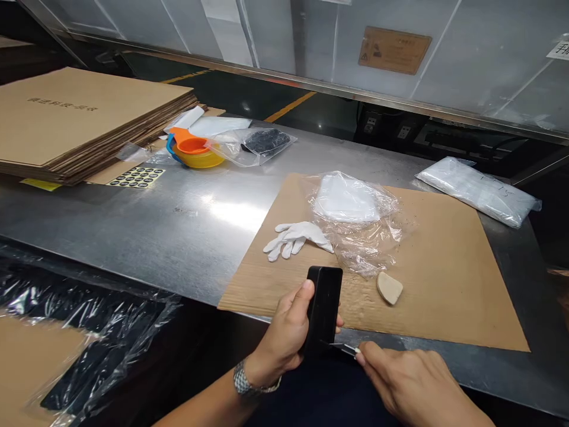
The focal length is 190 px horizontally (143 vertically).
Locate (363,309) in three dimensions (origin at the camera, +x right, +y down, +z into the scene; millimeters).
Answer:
(140, 229, 314)

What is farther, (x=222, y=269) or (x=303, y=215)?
(x=303, y=215)

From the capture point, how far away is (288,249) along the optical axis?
1.313 ft

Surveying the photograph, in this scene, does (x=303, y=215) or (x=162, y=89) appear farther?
(x=162, y=89)

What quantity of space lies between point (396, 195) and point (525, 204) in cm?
34.9

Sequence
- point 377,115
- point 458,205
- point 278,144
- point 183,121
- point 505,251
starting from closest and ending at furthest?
point 505,251 < point 458,205 < point 278,144 < point 183,121 < point 377,115

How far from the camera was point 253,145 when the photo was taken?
0.542m

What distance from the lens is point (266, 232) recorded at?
436 millimetres

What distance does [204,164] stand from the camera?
586 millimetres

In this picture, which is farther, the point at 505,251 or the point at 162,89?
the point at 162,89

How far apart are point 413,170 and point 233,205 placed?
21.42 inches

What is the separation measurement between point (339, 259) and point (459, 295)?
26.2 centimetres

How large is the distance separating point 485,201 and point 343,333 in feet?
1.783

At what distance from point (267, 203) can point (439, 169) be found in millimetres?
518

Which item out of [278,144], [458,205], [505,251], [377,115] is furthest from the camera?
[377,115]

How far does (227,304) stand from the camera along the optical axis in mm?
359

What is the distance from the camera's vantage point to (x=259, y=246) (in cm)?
41.6

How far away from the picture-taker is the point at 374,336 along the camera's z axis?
0.291 m

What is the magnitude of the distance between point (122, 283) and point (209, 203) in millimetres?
261

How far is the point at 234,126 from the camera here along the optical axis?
67.4cm

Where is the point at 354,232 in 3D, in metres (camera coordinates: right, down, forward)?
(0.160, 0.058, 0.405)

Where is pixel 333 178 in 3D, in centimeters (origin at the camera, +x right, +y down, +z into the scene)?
(12.2, -11.7, 45.5)

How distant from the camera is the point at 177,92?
729 mm
